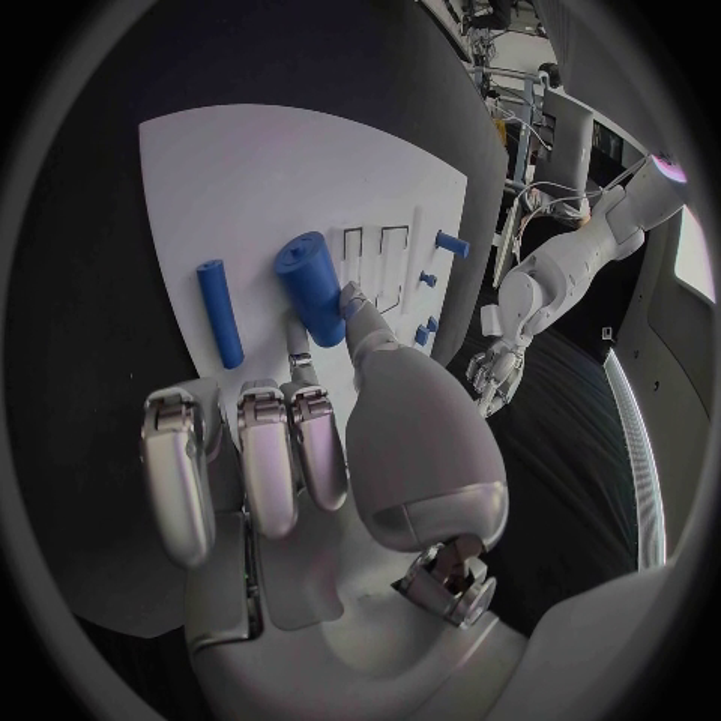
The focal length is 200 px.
As far as I can tell, the thick blue plastic cylinder at <311, 290> is 11.5 centimeters from the camera.
When the thinner blue rod at <220, 314> and the point at <371, 164> are compared by distance to the camera, the closer is the thinner blue rod at <220, 314>.
The point at <256, 214> lies at roughly 9.6 centimeters from the camera.
